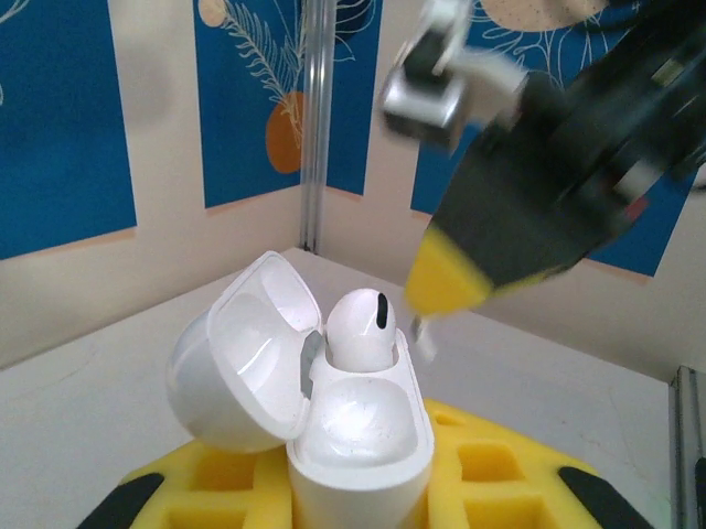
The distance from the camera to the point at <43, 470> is 41.0 centimeters.
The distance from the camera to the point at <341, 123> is 87.5 centimeters.
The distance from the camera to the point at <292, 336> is 7.7 centimeters.
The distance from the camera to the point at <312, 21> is 80.4 centimeters.
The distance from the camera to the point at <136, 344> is 59.4 centimeters.
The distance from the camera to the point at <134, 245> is 65.1 centimeters.
